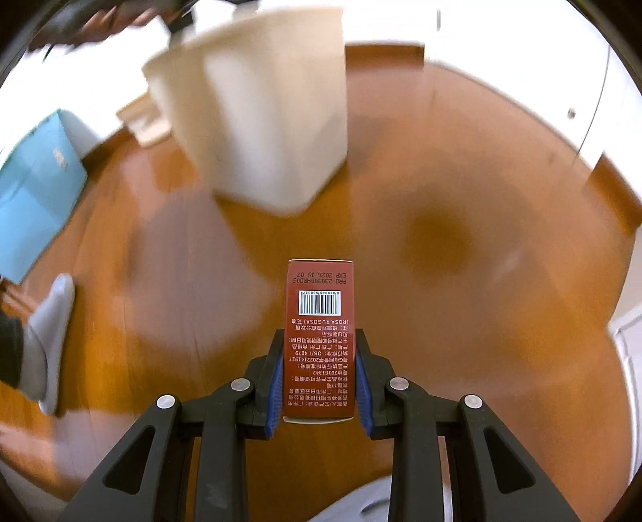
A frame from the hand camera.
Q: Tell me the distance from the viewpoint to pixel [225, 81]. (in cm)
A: 16.4 cm
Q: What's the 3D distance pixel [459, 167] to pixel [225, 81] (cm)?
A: 36.5 cm
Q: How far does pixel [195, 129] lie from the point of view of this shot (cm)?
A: 23.5 cm
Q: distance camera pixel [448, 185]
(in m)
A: 0.320 m
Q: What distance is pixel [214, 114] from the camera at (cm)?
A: 20.7 cm
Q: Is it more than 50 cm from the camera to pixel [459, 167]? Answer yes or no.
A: no
